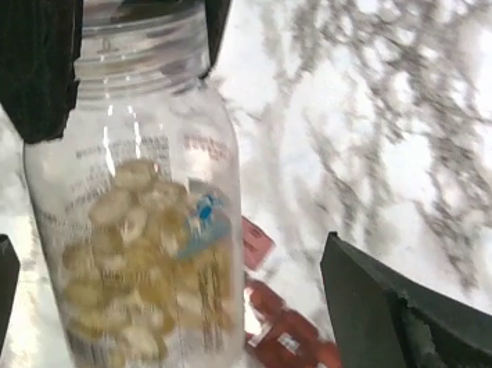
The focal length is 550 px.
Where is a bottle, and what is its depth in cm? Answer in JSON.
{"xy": [135, 195], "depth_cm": 10.8}
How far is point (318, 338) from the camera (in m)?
0.338
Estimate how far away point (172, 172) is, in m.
0.108
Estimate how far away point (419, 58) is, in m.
0.449
